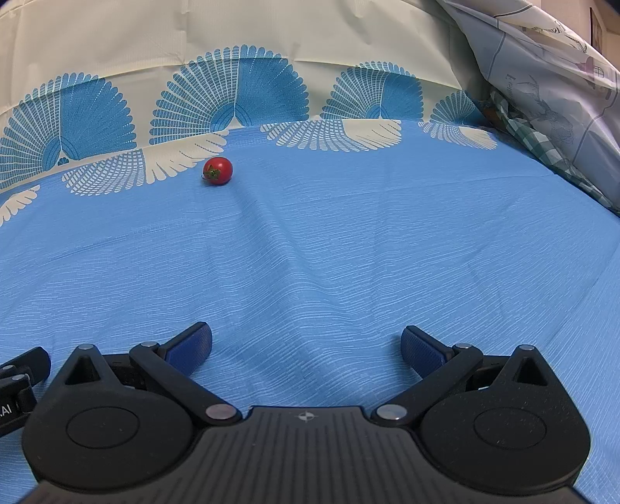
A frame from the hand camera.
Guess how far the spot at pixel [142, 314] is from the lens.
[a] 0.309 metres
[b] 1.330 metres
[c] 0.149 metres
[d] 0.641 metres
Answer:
c
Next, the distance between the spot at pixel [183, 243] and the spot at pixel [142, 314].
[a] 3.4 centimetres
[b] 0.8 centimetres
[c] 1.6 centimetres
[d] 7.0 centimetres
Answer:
d
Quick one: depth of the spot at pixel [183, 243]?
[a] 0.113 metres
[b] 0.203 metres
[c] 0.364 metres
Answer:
b
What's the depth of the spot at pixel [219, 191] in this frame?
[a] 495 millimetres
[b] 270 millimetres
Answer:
b
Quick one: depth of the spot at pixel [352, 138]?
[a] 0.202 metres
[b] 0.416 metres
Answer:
b
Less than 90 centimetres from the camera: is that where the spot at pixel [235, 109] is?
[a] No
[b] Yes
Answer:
b
